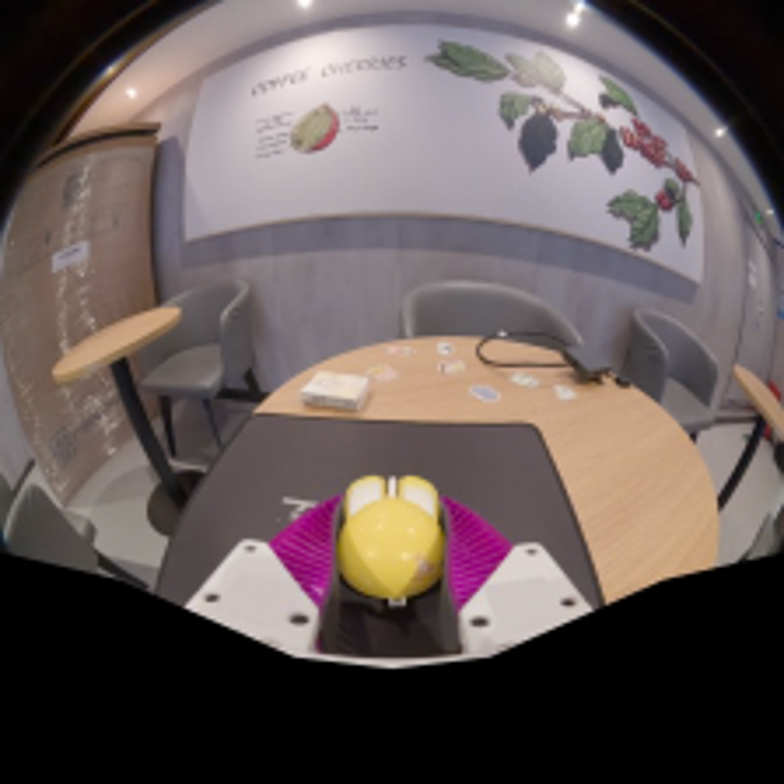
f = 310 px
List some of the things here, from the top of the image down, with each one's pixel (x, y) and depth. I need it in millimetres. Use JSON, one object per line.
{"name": "gray chair", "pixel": [442, 306], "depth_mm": 1069}
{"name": "gray chair", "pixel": [211, 341], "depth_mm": 1540}
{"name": "black power adapter", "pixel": [586, 365], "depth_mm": 362}
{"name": "white paper piece", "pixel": [523, 379], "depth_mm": 387}
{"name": "small round wooden table", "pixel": [607, 428], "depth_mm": 288}
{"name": "black mat", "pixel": [505, 474], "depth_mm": 230}

